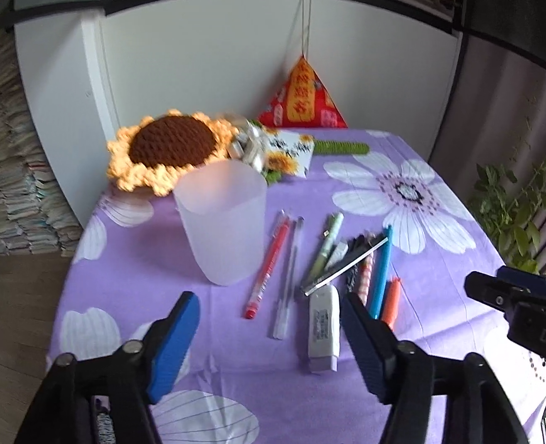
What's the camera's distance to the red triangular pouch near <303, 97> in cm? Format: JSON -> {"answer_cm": 51.5}
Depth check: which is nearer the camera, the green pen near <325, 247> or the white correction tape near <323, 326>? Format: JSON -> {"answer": "white correction tape"}
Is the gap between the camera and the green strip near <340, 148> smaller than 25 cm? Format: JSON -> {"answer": false}
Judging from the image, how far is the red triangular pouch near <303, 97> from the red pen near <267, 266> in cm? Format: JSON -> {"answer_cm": 42.0}
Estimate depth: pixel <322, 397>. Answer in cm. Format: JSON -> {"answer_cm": 16.4}
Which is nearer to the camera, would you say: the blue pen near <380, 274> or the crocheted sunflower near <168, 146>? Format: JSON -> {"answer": "blue pen"}
